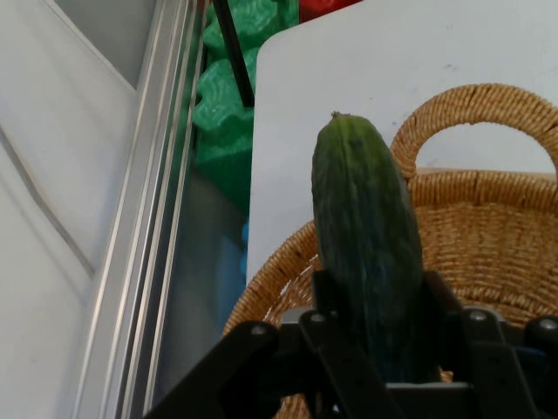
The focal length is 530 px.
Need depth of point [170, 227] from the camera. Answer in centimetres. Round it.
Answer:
61 cm
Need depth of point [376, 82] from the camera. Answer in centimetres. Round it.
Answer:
50 cm
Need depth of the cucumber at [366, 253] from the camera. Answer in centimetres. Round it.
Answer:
16 cm
